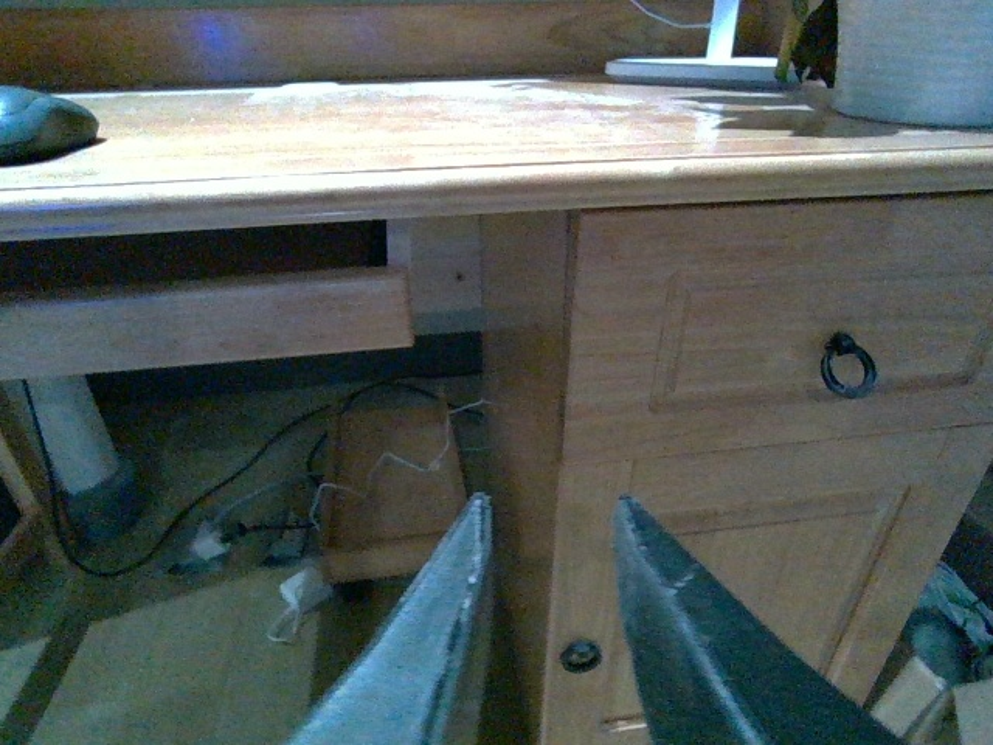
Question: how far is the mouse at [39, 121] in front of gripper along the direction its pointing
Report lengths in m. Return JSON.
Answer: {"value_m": 0.311}

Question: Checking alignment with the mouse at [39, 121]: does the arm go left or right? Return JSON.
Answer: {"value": "left"}

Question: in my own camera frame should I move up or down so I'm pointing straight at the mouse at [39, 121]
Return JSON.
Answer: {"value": "up"}

